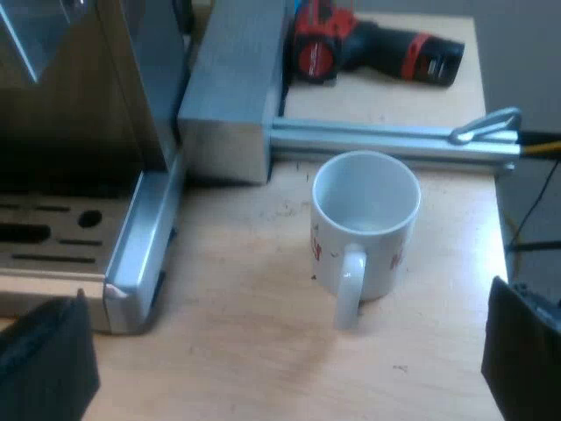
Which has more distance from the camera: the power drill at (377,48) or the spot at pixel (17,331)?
the power drill at (377,48)

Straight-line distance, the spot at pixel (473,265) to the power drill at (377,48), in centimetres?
28.8 centimetres

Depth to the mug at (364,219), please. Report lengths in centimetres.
47.4 centimetres

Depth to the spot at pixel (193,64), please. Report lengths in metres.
0.556 metres

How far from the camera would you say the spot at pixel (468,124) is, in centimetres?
52.7 centimetres

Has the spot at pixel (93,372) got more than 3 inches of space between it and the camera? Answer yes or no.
yes

